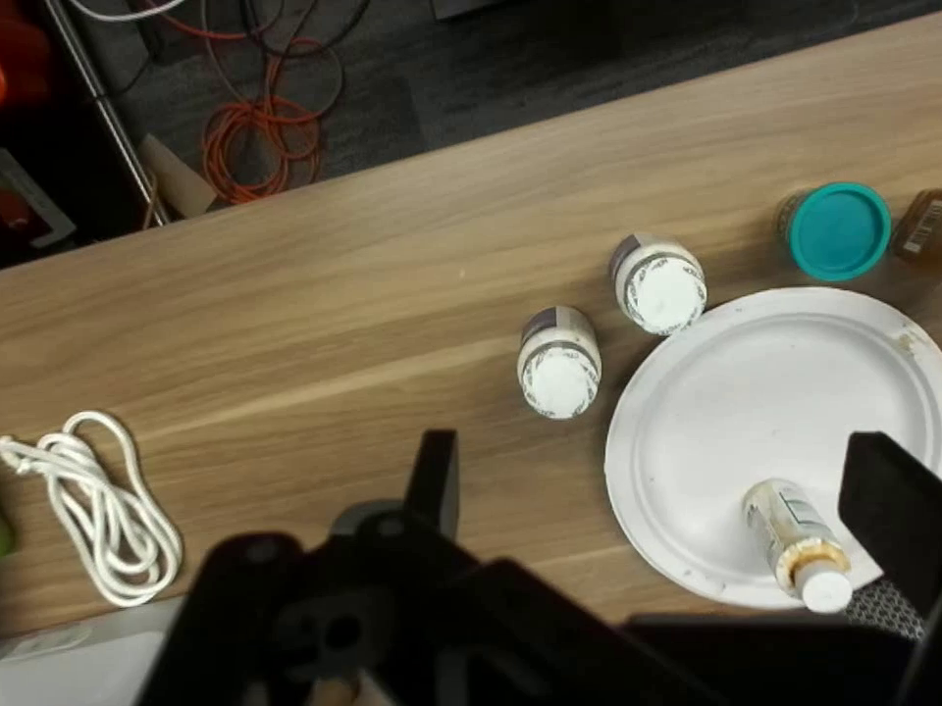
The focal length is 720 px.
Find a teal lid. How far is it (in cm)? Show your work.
Location: (839, 226)
Opposite edges: (790, 247), (889, 214)
Span in the image = sqrt((889 - 790)**2 + (247 - 214)**2) = 104 px
Physical span ~ 5.1 cm
Distance = focal length * physical span / span in the image = 720 * 5.1 / 104 = 35.3 cm
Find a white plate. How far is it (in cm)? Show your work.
Location: (804, 366)
Opposite edges: (672, 579), (892, 308)
Span in the image = sqrt((892 - 672)**2 + (579 - 308)**2) = 349 px
Physical span ~ 21.9 cm
Distance = focal length * physical span / span in the image = 720 * 21.9 / 349 = 45.2 cm
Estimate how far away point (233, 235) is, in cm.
44.5
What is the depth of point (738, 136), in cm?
41.2
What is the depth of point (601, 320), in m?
0.45
